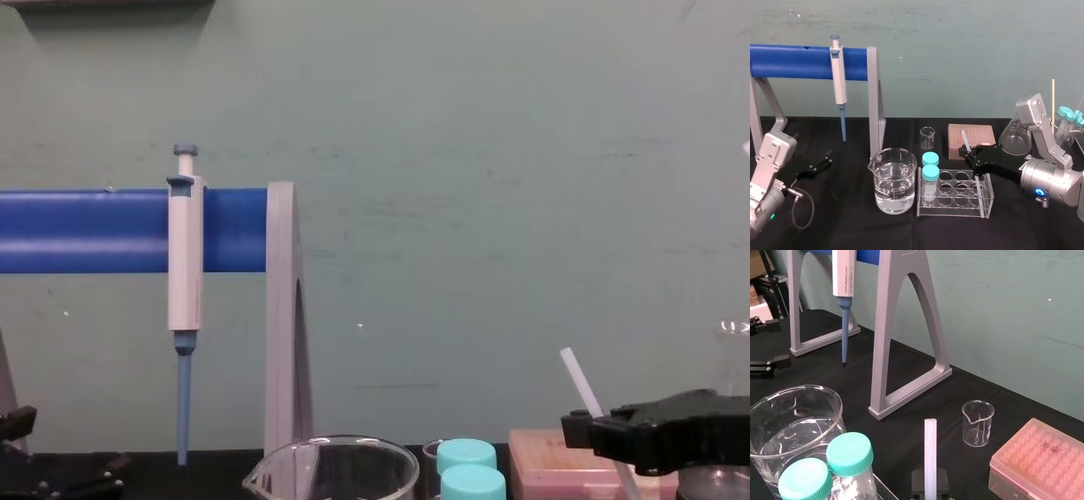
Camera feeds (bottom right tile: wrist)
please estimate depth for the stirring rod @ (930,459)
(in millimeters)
around 152 mm

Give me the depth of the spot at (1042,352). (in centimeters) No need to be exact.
around 66 cm

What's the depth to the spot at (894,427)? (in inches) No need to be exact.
around 15 in

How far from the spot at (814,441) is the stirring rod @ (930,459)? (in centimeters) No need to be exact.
around 11 cm

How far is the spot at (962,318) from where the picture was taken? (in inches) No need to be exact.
around 31 in

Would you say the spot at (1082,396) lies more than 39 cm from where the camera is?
yes

